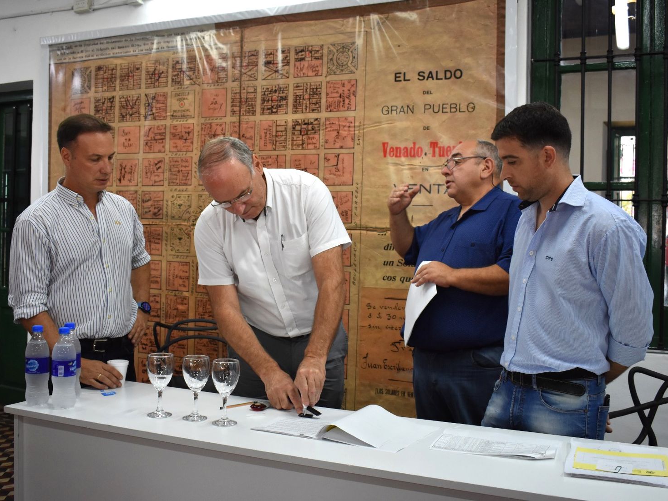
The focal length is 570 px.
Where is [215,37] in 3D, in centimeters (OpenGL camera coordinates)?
(-71, 127, -340)

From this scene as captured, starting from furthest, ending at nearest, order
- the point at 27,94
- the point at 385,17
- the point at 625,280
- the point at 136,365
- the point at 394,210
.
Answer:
1. the point at 27,94
2. the point at 136,365
3. the point at 385,17
4. the point at 394,210
5. the point at 625,280

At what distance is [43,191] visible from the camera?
386 centimetres

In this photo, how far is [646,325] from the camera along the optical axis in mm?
1568

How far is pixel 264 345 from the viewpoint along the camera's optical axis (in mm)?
2275

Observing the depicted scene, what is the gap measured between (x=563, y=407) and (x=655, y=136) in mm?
1694

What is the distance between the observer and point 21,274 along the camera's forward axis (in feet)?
7.30

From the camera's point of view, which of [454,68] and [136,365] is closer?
[454,68]

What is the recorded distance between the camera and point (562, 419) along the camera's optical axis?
64.8 inches

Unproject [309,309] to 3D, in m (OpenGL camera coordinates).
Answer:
(-0.09, -0.23, -2.22)

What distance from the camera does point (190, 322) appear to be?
3414 millimetres

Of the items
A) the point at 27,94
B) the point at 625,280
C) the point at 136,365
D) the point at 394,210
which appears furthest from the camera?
the point at 27,94

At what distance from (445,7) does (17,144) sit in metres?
3.50

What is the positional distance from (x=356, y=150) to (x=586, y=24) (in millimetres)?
1296

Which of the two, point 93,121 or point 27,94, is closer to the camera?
point 93,121

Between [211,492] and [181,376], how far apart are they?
169 cm

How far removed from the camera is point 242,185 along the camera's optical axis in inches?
79.6

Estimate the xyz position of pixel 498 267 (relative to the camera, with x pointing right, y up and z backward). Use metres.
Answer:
(0.60, -0.06, -2.08)

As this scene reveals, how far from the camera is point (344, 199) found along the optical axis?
3115mm

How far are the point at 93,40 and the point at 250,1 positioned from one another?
1165 millimetres

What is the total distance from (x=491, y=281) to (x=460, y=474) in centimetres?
94

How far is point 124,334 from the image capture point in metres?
2.52

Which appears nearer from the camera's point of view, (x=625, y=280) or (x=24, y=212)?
(x=625, y=280)
